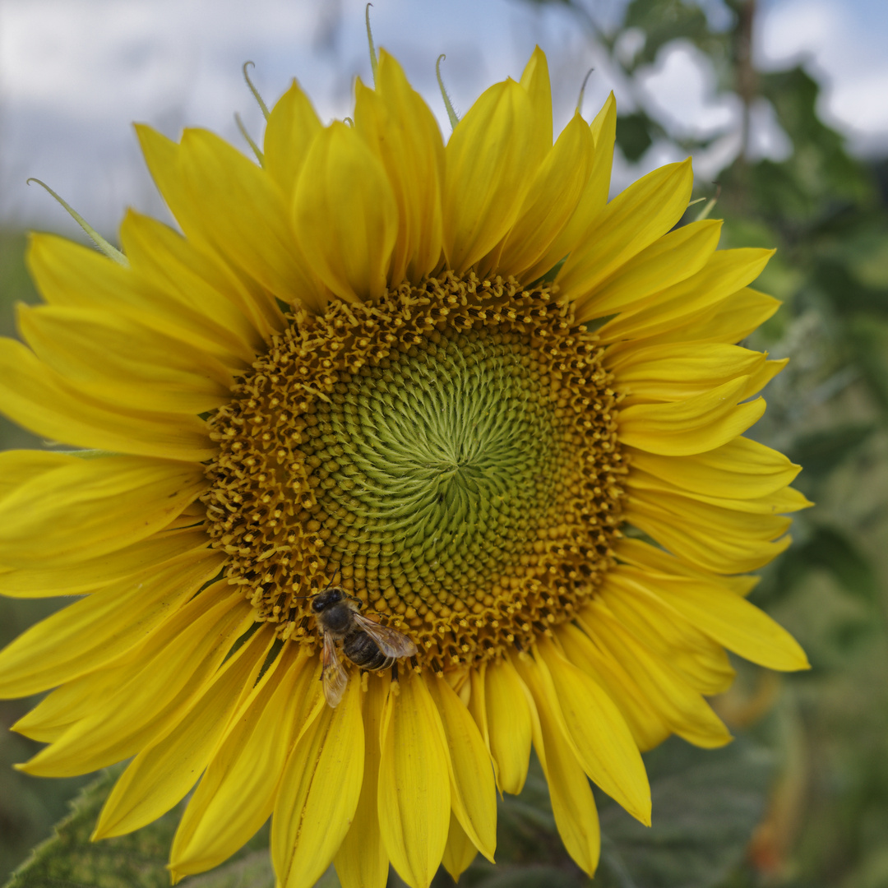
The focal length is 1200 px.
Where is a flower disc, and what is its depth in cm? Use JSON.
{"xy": [424, 464], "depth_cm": 17.6}
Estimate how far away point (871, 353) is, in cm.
26.1
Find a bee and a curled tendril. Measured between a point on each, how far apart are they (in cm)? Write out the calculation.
Bee: at (353, 640), depth ≈ 16.5 cm
Curled tendril: at (85, 226), depth ≈ 15.2 cm
Gap in the image plane ≈ 6.4 cm
Depth gap = 16.5 - 15.2 = 1.3 cm
Distance = √(gap in the image plane² + depth gap²) = √(6.4² + 1.3²) = 6.5 cm
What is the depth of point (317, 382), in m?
0.171
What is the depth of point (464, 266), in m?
0.173
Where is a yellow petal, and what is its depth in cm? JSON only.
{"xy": [152, 687], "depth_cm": 15.8}
